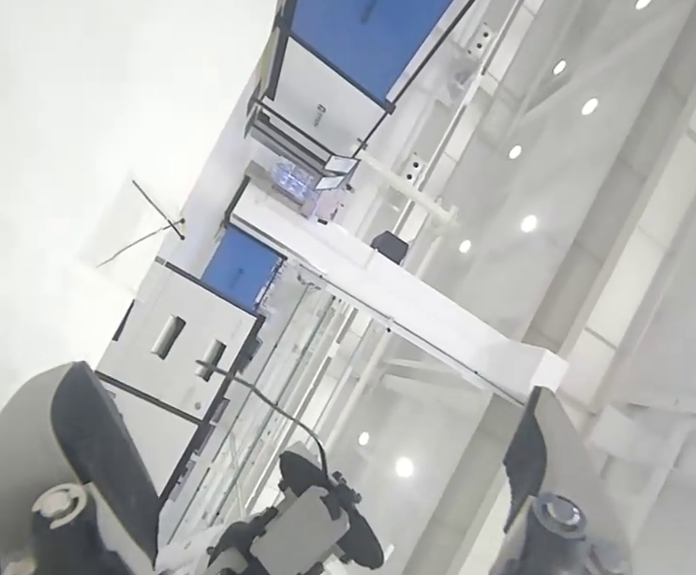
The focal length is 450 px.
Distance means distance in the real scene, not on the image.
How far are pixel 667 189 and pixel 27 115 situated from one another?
5575 mm

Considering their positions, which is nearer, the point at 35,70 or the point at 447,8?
the point at 35,70

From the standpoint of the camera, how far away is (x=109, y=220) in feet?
1.318

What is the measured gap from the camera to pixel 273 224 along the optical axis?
4481 millimetres

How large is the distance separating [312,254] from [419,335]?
54.85 inches

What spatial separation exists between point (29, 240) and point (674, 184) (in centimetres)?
564.9

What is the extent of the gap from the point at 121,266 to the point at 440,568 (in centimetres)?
468.7

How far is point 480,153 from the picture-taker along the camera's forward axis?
21.087ft

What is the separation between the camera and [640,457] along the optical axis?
3661 mm

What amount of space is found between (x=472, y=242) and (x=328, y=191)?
2.495m

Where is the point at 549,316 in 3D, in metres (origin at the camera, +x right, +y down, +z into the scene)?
(2.254, 0.357, 4.971)

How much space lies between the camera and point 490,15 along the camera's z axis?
604.2 centimetres

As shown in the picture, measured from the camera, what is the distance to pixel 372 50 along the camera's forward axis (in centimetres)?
319.7

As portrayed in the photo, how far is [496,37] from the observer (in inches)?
237.94

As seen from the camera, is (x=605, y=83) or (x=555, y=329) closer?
(x=555, y=329)

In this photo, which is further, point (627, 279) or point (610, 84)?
point (610, 84)

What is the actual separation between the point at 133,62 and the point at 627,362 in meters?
5.157

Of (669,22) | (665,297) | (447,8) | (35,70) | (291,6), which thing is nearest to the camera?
(35,70)

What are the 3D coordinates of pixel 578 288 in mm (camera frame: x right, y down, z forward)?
(2526, 45, 4949)

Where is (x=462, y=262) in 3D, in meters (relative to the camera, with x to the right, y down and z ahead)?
(1.575, -0.309, 6.193)

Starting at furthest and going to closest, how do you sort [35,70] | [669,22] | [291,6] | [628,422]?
[669,22]
[628,422]
[291,6]
[35,70]

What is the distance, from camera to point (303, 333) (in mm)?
5955

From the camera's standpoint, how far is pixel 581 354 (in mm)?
4382
